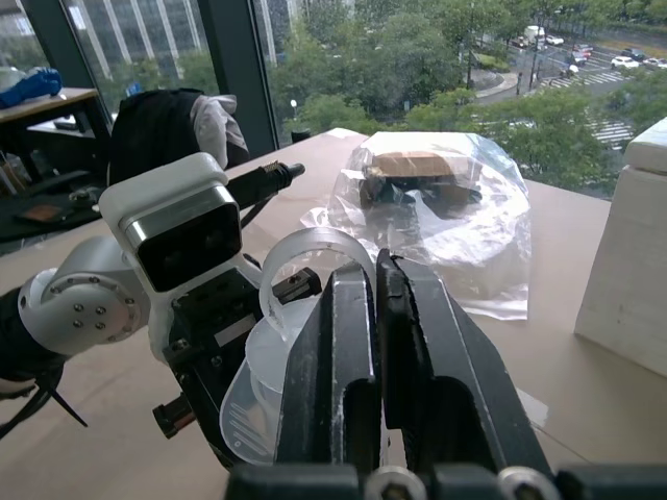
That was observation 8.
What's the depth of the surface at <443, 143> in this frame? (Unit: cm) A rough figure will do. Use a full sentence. From the lens, the surface at <443, 143> is about 57 cm away.
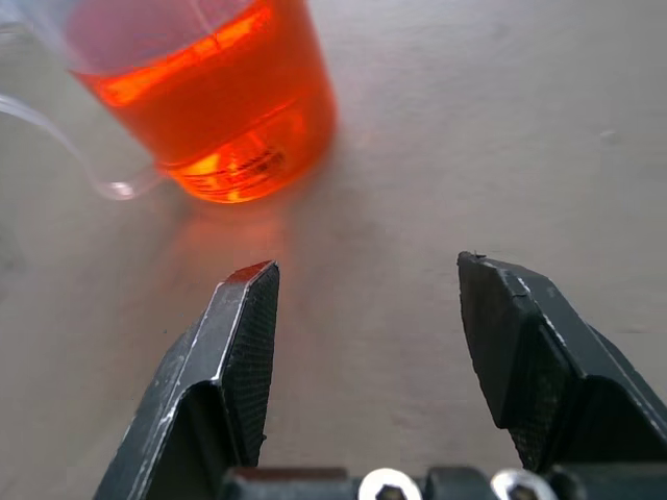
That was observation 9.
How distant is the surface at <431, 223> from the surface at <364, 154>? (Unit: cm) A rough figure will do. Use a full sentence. The 3D distance between the surface at <364, 154> and the surface at <431, 223> comes to 5 cm.
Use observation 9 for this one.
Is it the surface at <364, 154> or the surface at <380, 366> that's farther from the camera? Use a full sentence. For the surface at <364, 154> versus the surface at <380, 366>, the deeper object is the surface at <364, 154>.
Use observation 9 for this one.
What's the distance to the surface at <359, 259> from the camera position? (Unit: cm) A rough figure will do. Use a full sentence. The surface at <359, 259> has a depth from the camera of 15 cm.
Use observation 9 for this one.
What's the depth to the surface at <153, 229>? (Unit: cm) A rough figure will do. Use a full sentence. The scene depth at the surface at <153, 229> is 19 cm.
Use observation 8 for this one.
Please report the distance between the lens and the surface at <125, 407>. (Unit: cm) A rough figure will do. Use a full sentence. The surface at <125, 407> has a depth from the camera of 37 cm.
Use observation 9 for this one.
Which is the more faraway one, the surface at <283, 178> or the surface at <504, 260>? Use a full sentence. Of the surface at <283, 178> and the surface at <504, 260>, the camera is farther from the surface at <283, 178>.
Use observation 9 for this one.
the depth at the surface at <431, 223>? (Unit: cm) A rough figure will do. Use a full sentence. In camera coordinates, the surface at <431, 223> has a depth of 15 cm.
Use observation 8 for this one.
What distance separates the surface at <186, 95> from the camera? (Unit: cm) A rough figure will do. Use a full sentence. In camera coordinates, the surface at <186, 95> has a depth of 114 cm.
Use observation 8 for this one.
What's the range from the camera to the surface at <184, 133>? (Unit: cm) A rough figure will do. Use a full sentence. The camera sees the surface at <184, 133> at a depth of 111 cm.
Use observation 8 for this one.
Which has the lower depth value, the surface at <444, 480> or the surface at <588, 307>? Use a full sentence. Of the surface at <588, 307> and the surface at <444, 480>, the one nearer the lens is the surface at <444, 480>.
